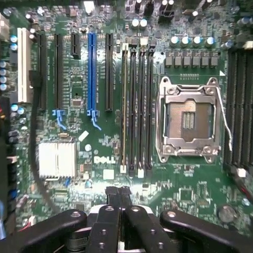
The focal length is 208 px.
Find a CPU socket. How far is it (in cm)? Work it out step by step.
Pixel: (187, 118)
Opposite edges: (187, 155), (188, 84)
Size in the image = sqrt((188 - 187)^2 + (155 - 84)^2) = 71 px
True size ≈ 8.4 cm
Distance = focal length * true size / size in the image = 208 * 8.4 / 71 = 24.6 cm
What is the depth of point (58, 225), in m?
0.090
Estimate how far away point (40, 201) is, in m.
0.267
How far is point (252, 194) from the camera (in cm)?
21.6
